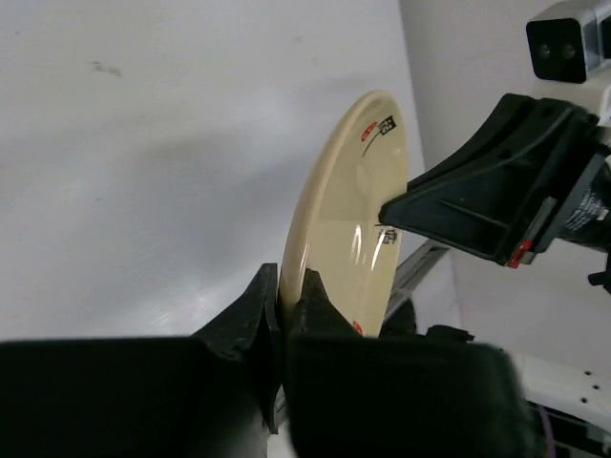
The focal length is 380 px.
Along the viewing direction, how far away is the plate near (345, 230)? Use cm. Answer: approx. 19.8cm
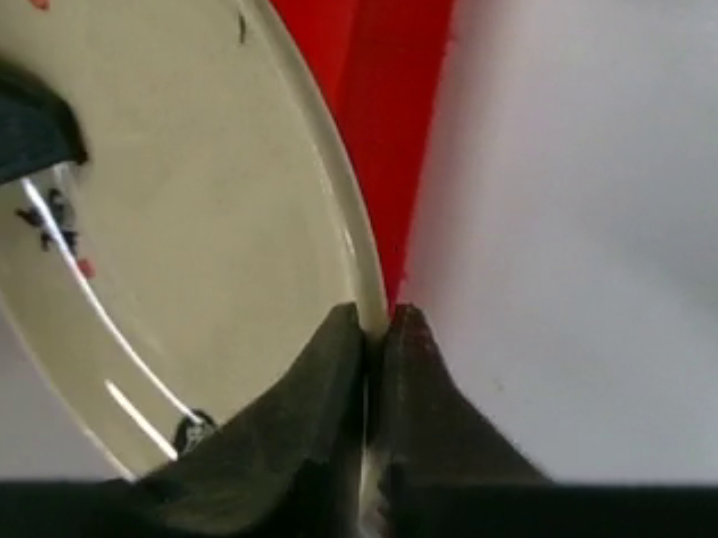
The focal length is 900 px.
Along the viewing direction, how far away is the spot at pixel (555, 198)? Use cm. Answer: approx. 42.6cm
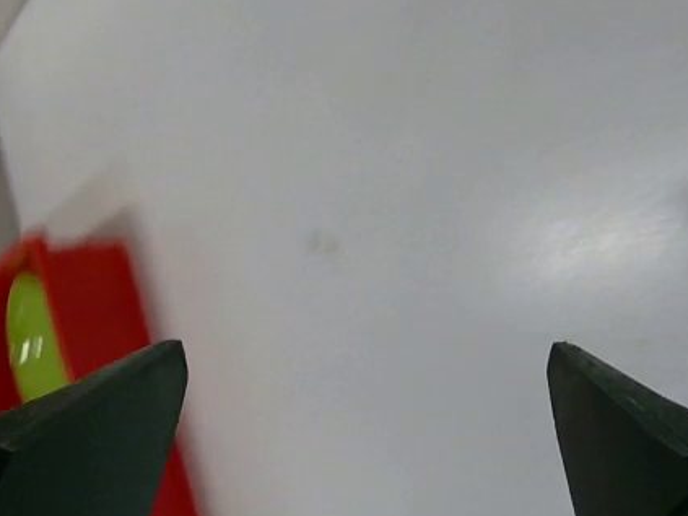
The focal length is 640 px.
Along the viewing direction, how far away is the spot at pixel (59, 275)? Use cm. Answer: approx. 51.4cm
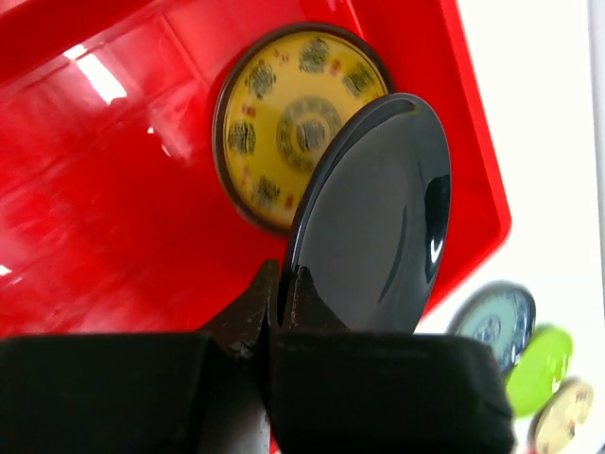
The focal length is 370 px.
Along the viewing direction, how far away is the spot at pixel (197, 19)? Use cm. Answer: approx. 22.4cm
